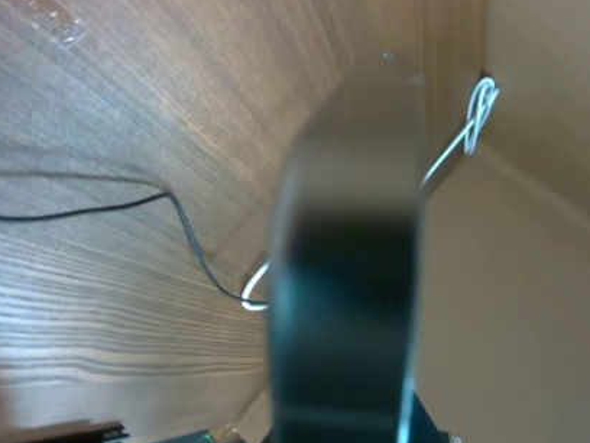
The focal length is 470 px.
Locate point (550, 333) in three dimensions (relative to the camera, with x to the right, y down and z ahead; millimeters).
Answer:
(460, 202, 787)

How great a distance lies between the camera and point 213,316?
60.9 cm

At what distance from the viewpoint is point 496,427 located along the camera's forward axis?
77.1 centimetres

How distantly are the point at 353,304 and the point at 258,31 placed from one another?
35.1 centimetres

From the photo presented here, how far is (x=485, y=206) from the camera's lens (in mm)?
898

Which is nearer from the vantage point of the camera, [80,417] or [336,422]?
[336,422]

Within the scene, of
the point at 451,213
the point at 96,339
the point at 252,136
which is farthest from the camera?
the point at 451,213

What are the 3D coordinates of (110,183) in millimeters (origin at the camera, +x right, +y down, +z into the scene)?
(-134, -28, 367)

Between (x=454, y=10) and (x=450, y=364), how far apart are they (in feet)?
1.95

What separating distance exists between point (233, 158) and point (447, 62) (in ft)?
1.17

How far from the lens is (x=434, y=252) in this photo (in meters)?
0.91

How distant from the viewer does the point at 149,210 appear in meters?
0.41

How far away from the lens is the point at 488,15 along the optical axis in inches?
24.15

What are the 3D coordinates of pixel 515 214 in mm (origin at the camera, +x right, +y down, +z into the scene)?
(432, -13, 872)

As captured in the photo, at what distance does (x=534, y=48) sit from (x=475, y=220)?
380 mm

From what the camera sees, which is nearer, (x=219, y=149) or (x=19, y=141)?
(x=19, y=141)

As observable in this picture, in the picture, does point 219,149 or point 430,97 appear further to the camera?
point 430,97

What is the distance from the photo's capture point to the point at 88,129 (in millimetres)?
327

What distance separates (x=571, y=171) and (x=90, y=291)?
752 mm

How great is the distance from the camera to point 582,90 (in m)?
0.59

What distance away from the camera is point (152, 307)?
50.4 centimetres

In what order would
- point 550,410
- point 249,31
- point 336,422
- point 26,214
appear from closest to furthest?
1. point 336,422
2. point 26,214
3. point 249,31
4. point 550,410

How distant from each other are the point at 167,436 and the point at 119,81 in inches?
23.75
